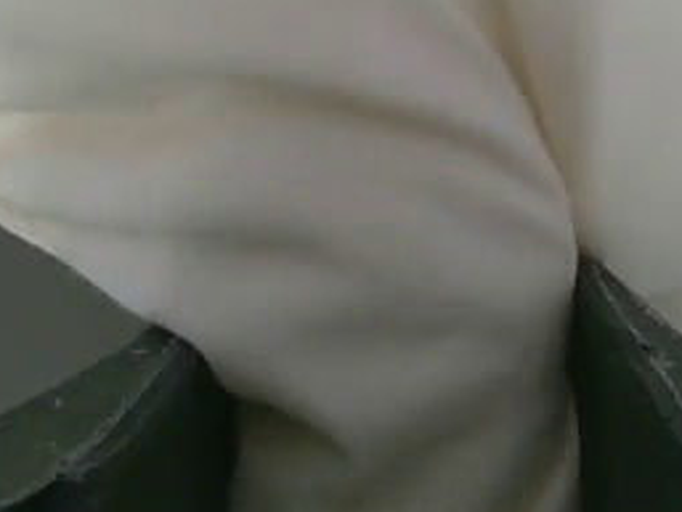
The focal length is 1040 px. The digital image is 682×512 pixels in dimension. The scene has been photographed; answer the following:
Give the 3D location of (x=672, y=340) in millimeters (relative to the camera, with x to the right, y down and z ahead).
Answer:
(36, 9, 110)

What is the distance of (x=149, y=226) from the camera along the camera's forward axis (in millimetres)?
137

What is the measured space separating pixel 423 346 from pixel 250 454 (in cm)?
2.7

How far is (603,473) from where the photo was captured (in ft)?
0.388

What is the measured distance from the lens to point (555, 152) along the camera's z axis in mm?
147

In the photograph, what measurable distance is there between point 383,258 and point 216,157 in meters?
0.025

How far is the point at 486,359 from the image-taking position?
0.467 feet

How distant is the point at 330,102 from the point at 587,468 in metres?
0.057

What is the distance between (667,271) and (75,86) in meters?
0.087

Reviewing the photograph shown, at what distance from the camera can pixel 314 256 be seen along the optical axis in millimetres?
136

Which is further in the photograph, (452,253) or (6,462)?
(452,253)

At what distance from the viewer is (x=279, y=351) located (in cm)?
13.6

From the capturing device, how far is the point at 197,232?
5.36 inches

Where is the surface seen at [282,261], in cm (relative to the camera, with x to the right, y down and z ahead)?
(-0.7, 0.0, 13.6)

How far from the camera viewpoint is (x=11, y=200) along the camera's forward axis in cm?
14.3

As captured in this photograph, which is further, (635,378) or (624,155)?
(624,155)

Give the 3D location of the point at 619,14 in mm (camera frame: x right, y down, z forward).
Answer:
(38, -33, 138)

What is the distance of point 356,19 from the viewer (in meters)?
0.137

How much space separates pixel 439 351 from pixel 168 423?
0.051 meters

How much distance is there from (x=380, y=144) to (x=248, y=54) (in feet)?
0.069

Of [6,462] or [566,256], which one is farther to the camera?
[566,256]
